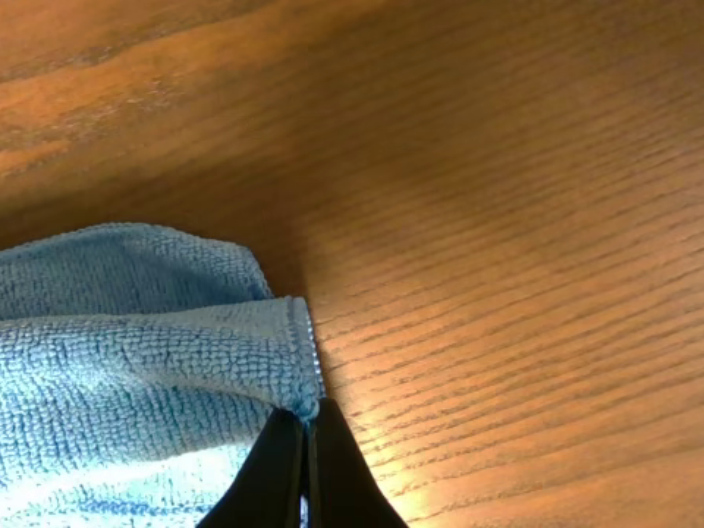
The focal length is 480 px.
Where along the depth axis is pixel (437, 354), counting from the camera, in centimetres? Around 16.0 centimetres.
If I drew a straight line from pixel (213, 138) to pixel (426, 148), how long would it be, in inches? It's about 2.6 inches.
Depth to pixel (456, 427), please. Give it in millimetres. Somewhere near 162 millimetres.
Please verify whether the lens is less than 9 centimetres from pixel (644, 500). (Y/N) N
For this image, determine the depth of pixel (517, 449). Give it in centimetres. Maybe 16.5 centimetres.
